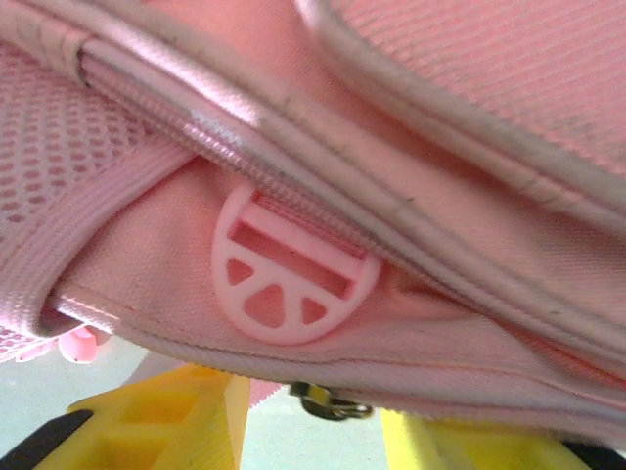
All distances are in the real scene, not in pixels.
Measure how far the point at 350,294 and the point at 518,433 are from each other. -> Straight line: 3.3 centimetres.
Checking: how far is the point at 96,279 from the point at 154,281? -> Roughly 1.0 centimetres in a straight line.
How far does the camera sit from the point at 96,279? -> Somewhere near 6.6 centimetres.
dist the point at 99,158 to the point at 191,220? -> About 2.0 centimetres apart.
What's the camera depth reading for the point at 350,294? -> I'd say 6.8 centimetres.
Would you say the point at 191,220 lies more than 20 centimetres from where the camera is? -> no
How far does the camera sit from the point at 99,158? -> Approximately 7.1 centimetres.
